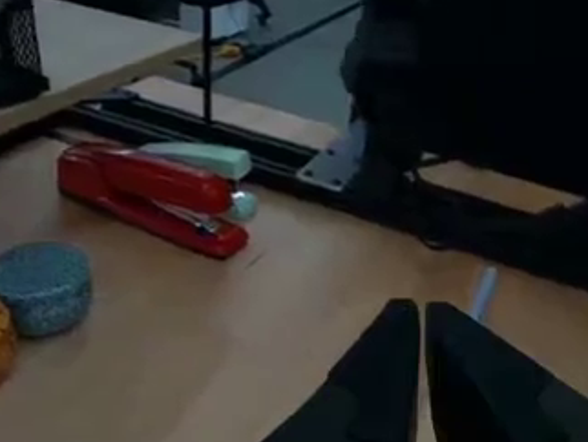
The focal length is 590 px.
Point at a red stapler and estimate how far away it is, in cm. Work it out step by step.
Location: (170, 198)
Endpoints: (143, 227), (167, 162)
Size in pixels = √((167 − 143)² + (227 − 162)²) = 69 px
True size ≈ 6.1 cm
Depth = focal length × true size / size in pixels = 590 × 6.1 / 69 = 52.2 cm
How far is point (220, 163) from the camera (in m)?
0.51
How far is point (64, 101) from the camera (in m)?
0.38
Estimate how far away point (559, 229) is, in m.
0.52
